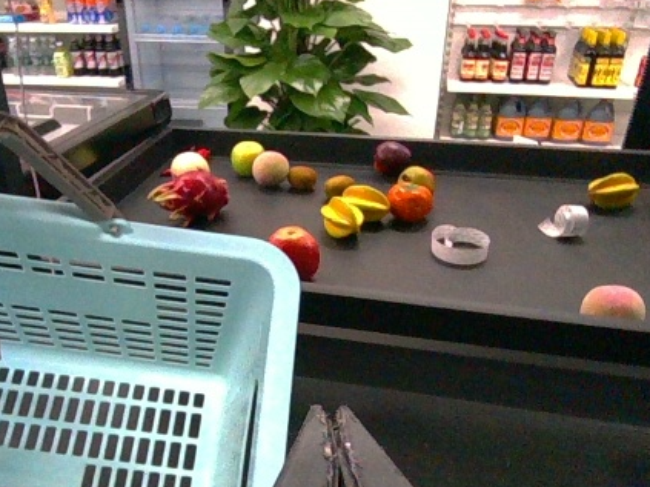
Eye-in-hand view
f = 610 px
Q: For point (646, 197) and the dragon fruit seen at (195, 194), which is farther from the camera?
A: Point (646, 197).
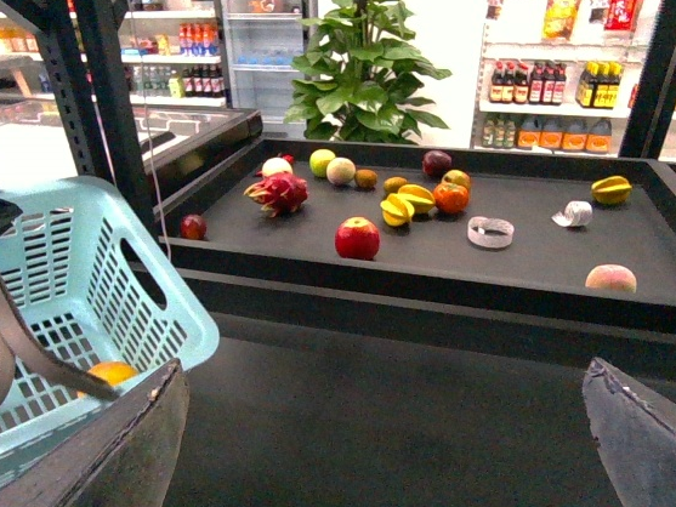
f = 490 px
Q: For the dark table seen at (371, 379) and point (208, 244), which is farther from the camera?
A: Point (208, 244).
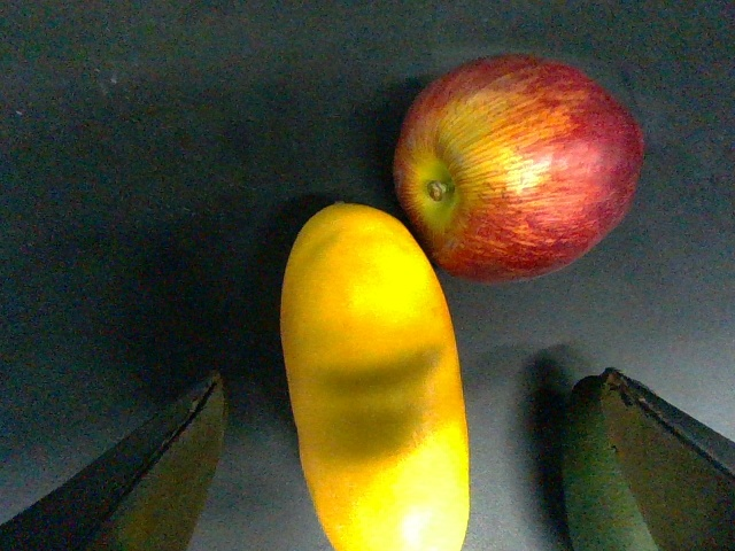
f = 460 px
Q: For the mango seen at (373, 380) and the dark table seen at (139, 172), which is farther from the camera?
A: The dark table.
